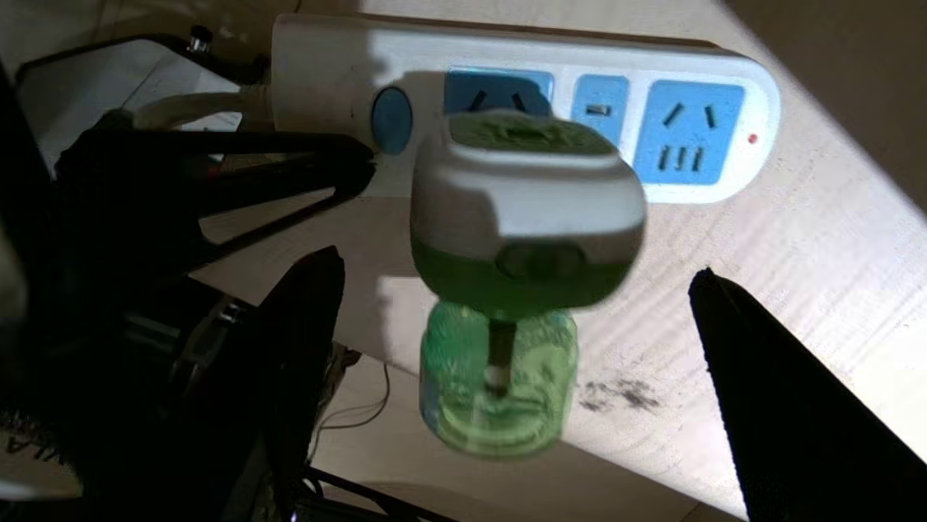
the blue button size along longest axis (inches): 0.8
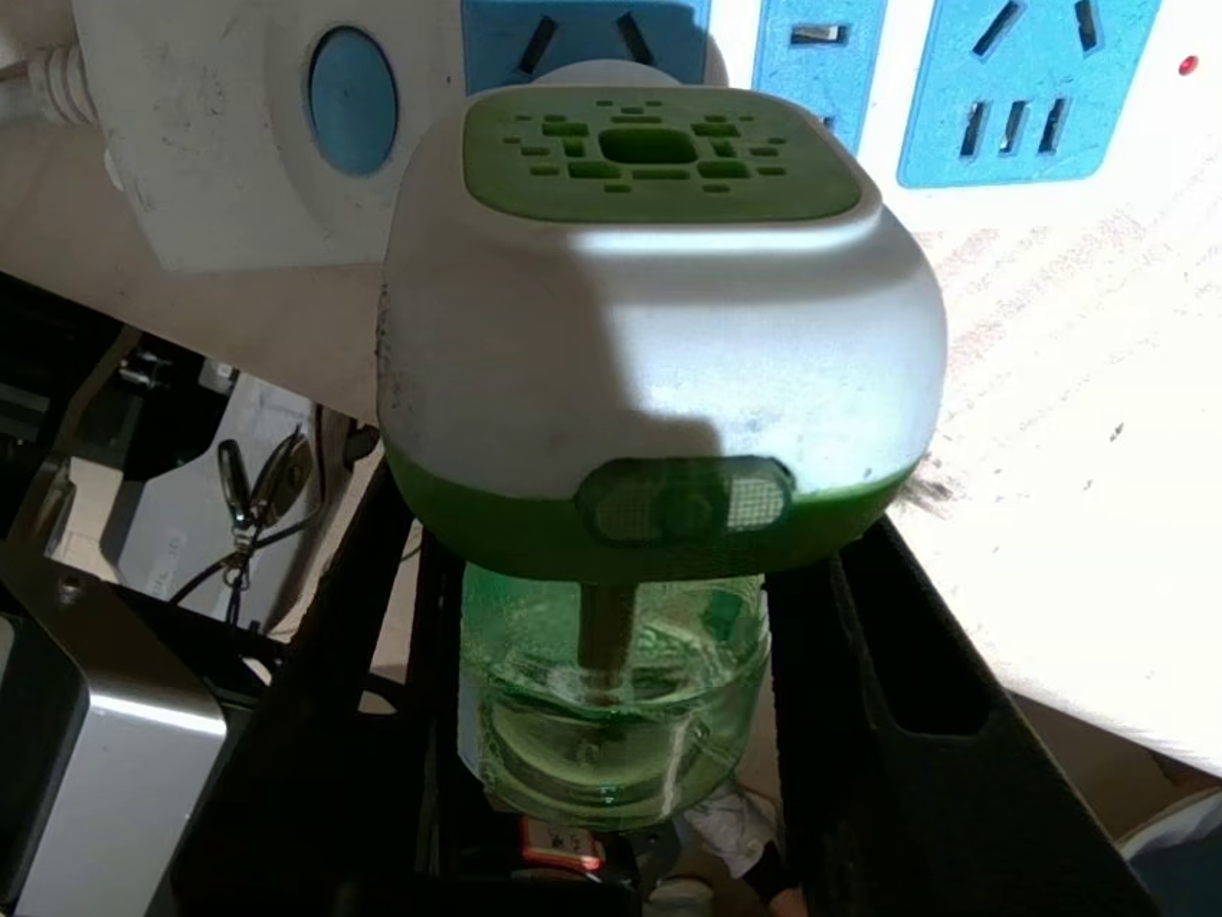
the blue oval button size along longest axis (inches): 0.9
